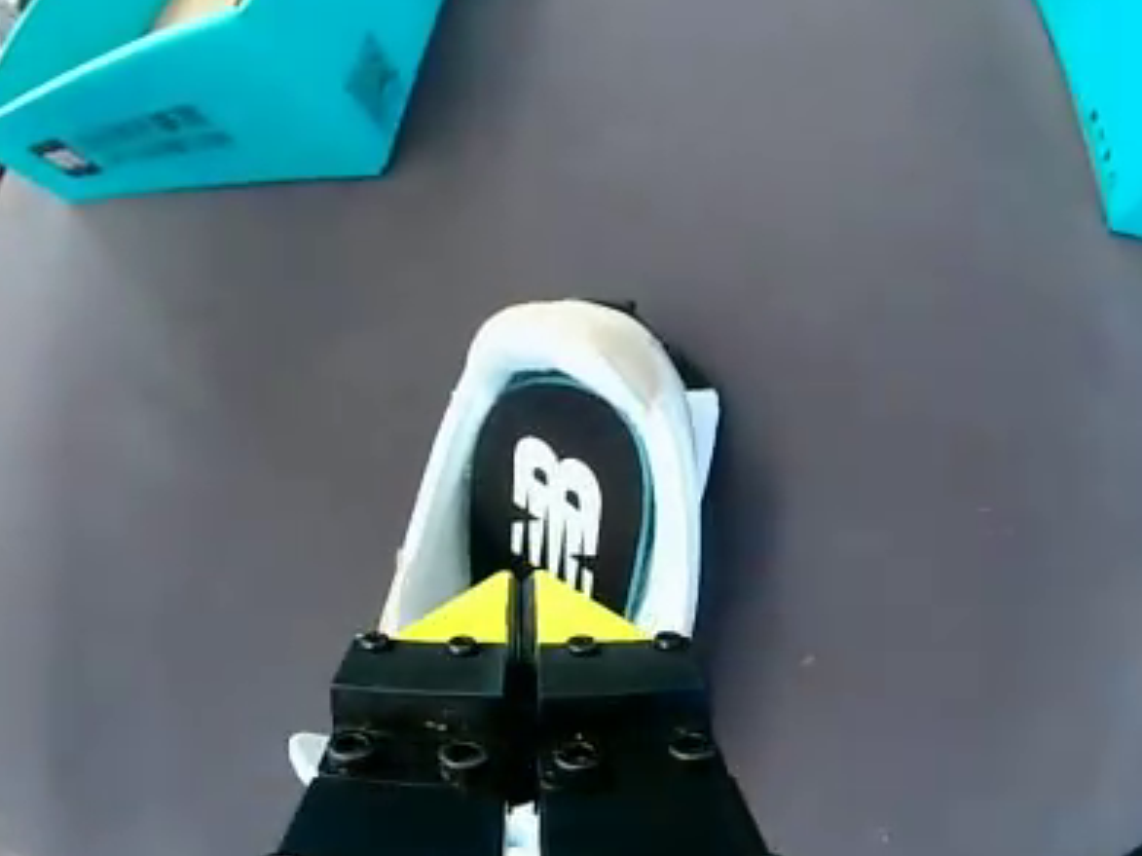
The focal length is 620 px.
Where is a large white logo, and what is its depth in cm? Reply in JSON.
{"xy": [556, 492], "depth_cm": 18.7}
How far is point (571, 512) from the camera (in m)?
0.19
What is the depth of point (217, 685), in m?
0.28
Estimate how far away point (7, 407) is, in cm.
40.0
